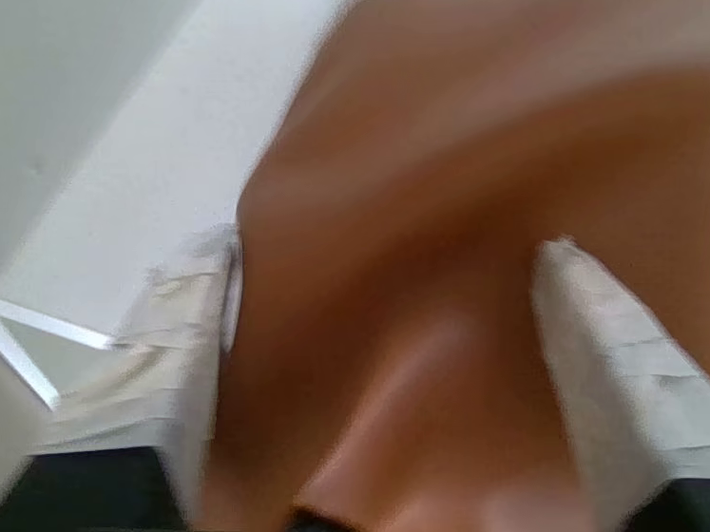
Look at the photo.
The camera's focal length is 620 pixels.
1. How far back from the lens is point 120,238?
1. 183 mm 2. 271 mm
2
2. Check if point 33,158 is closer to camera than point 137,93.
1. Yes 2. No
1
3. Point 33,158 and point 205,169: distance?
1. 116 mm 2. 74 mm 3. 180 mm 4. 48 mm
2
